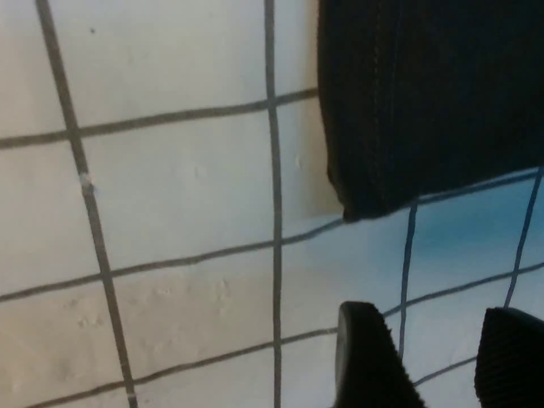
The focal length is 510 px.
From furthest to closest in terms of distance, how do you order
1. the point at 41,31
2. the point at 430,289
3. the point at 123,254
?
the point at 430,289
the point at 123,254
the point at 41,31

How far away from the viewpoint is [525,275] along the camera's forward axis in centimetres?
20.4

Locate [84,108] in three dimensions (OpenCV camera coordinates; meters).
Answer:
(-0.046, -0.023, 0.123)

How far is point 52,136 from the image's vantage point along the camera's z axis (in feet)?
0.41

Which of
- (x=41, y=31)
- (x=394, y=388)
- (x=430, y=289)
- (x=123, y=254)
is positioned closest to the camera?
(x=394, y=388)

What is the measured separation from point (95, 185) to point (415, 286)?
119 millimetres

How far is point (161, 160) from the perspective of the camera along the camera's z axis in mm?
136

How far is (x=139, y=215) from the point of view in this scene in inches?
5.52

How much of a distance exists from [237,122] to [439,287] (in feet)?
0.34

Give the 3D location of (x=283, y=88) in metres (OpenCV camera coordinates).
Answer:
(0.003, -0.031, 0.138)

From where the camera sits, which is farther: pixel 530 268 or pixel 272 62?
pixel 530 268

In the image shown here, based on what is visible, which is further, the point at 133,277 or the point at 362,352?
the point at 133,277

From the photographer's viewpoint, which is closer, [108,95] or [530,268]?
[108,95]

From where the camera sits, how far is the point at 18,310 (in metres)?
0.14

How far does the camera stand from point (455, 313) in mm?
202

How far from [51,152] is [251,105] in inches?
2.08

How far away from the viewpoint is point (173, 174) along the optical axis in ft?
0.46

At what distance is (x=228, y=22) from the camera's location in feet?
0.41

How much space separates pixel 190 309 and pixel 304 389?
6.3 cm

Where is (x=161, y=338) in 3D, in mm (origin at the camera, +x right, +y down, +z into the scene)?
(-35, 43, 162)

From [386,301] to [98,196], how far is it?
11.0 centimetres

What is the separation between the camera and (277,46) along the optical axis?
0.13m

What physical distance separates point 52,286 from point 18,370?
0.104ft
